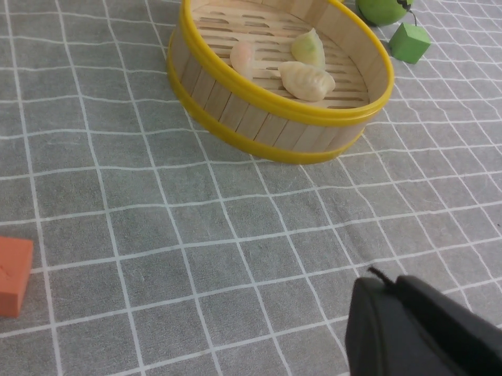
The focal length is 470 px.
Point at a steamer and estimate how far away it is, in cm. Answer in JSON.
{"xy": [274, 112], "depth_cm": 40.5}
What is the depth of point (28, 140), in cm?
38.0
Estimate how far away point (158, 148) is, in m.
0.42
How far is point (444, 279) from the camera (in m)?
0.43
